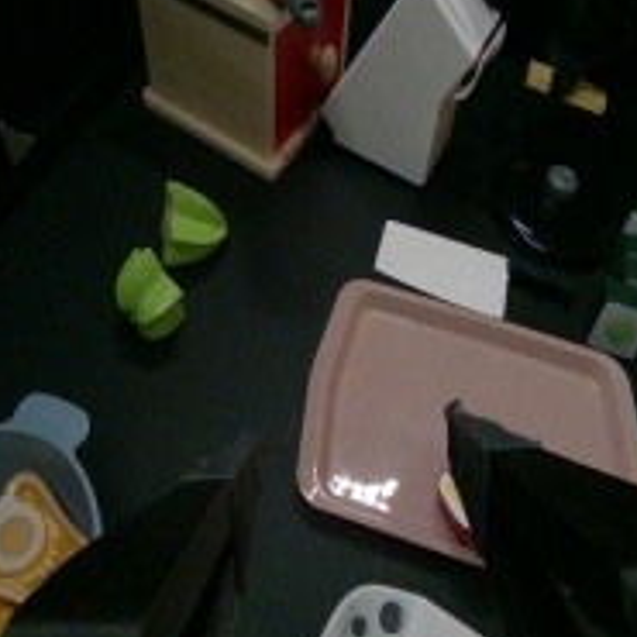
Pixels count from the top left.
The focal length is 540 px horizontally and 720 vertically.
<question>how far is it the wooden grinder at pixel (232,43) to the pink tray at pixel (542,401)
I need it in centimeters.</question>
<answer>31.6</answer>
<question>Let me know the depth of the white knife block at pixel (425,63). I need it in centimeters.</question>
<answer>43.2</answer>
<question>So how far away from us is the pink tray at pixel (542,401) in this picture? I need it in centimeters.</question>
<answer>38.0</answer>
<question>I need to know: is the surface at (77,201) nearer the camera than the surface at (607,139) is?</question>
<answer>yes</answer>
